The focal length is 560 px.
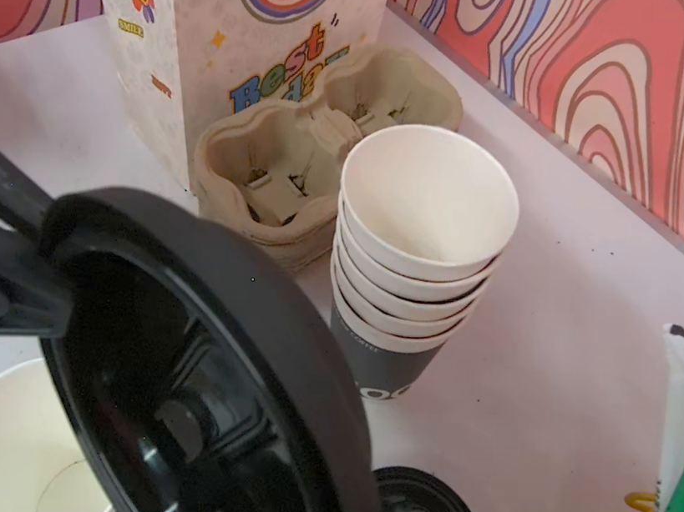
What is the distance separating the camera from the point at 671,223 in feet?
1.900

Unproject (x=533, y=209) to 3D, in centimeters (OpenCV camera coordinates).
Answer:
(17.9, -4.2, 54.6)

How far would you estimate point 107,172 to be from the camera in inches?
19.41

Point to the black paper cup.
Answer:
[14,474]

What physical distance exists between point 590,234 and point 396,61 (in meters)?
0.238

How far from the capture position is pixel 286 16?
1.407ft

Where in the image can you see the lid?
[215,389]

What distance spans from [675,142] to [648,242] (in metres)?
0.093

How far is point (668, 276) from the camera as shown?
0.521 metres

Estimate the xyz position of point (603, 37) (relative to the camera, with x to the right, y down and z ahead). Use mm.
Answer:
(255, -202, 561)

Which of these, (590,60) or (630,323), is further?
(590,60)

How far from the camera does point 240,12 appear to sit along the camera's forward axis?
15.61 inches

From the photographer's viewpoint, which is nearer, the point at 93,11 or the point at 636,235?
the point at 636,235

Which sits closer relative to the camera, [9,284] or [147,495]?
[9,284]

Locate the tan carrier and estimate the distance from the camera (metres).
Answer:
(291,144), 0.440 metres

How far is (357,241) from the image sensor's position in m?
0.288

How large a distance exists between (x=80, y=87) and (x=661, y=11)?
55.5 cm

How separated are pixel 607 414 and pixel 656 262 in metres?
0.167

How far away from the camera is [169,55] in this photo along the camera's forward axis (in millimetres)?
399

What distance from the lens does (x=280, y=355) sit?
0.097 metres
